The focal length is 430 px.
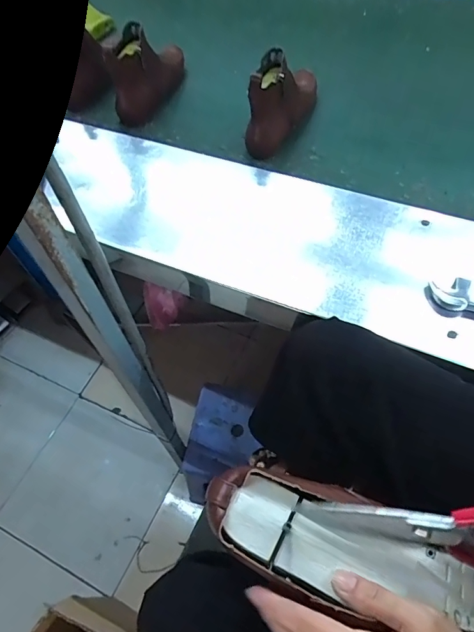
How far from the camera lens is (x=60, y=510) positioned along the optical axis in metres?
1.171

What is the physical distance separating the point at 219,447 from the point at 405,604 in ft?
2.433

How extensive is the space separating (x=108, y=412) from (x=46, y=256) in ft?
3.277

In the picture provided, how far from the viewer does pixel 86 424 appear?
1.289 metres

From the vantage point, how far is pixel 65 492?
1.195 metres

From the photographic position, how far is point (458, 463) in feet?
1.478

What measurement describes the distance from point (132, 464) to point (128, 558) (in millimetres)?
231

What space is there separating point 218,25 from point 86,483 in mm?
1269

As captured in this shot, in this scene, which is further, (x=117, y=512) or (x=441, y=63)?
(x=117, y=512)

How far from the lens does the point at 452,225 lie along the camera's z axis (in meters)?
0.601

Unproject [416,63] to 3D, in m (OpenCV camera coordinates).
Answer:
(0.390, -0.548, 0.933)

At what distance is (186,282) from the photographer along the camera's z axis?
61.9 cm

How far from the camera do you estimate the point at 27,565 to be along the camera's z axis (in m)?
1.101

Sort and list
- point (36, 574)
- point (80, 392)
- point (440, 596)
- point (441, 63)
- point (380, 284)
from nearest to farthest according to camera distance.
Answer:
1. point (440, 596)
2. point (380, 284)
3. point (441, 63)
4. point (36, 574)
5. point (80, 392)

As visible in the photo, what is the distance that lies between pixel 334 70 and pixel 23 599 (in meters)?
1.504

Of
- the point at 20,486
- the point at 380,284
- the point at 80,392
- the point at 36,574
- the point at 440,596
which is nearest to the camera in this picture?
the point at 440,596

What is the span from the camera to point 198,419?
1029 mm

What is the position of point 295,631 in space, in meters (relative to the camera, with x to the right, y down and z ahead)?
(0.037, 0.202, 0.275)

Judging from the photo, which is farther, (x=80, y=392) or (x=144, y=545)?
(x=80, y=392)

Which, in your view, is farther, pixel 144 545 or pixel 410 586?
pixel 144 545

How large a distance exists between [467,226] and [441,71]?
1.585ft

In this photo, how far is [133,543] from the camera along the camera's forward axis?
1.112 m

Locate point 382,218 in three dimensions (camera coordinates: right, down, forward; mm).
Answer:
(211, -142, 622)
